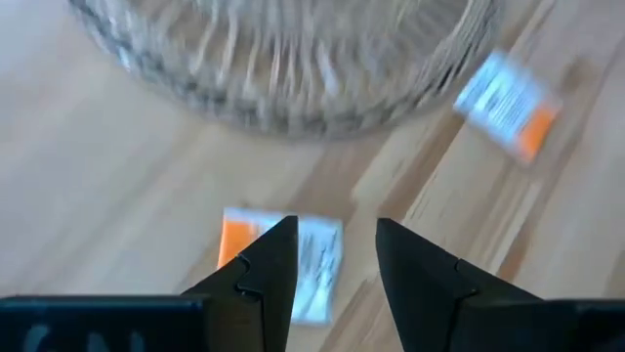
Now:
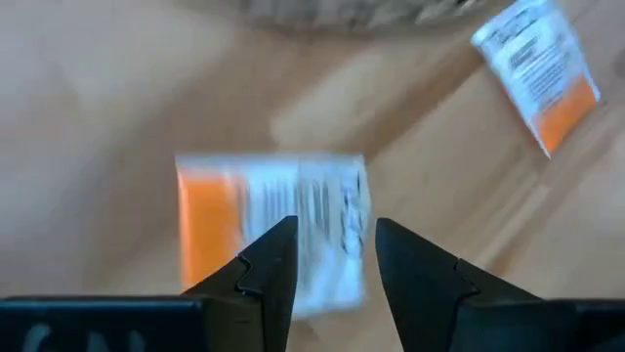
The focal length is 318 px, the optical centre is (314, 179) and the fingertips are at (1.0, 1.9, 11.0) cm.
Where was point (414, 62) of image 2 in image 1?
[423, 131]
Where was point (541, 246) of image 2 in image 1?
[548, 229]
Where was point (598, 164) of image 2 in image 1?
[574, 154]
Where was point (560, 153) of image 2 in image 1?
[539, 157]
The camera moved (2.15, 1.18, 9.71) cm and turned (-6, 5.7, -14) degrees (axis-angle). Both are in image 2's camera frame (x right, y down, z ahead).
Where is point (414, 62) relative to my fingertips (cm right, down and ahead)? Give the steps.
In image 1: (423, 131)
Lens distortion: small
Corrected for the turn = (423, 131) rotated by (6, -5.7, 14) degrees = (403, 122)
Disparity in y = 122 − 62 = 60 px
Pixels from centre = 122 − 179 = -57 px
Depth = (focal length × move down − pixels from centre × move ahead) ÷ disparity = (318 × 1.18 − (-57) × 9.71) ÷ 60 = (375.24 − (-553.47)) ÷ 60 = 928.71 ÷ 60 = 15.5 cm
Right of the camera = (x − centre x) × depth ÷ focal length = (414 − 314) × 15.5 ÷ 318 = 4.9 cm
Down from the camera = (y − centre y) × depth ÷ focal length = (62 − 179) × 15.5 ÷ 318 = -5.7 cm
Offset = (right, down, depth) − fingertips = (4.9, -5.7, 15.5) − (1.0, 1.9, 11.0) = (3.9, -7.6, 4.5) cm
If I closed now, would that point be between the fingertips? no
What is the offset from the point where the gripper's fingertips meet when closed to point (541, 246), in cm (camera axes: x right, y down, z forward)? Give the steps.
In image 1: (548, 229)
Lens distortion: small
Corrected for the turn = (548, 229) rotated by (6, -5.7, 14) degrees = (486, 240)
Disparity in x = 486 − 541 = -55 px
Pixels from centre = 486 − 314 = 172 px
Depth = (focal length × move right − pixels from centre × move ahead) ÷ disparity = (318 × 2.15 − 172 × 9.71) ÷ (-55) = (683.7 − 1670.12) ÷ (-55) = -986.42 ÷ (-55) = 17.9 cm
Right of the camera ≈ 13.0 cm
Down from the camera ≈ 3.9 cm
Offset = (right, down, depth) − fingertips = (13.0, 3.9, 17.9) − (1.0, 1.9, 11.0) = (12.0, 2.0, 6.9) cm
If I closed now, would that point be between the fingertips? no
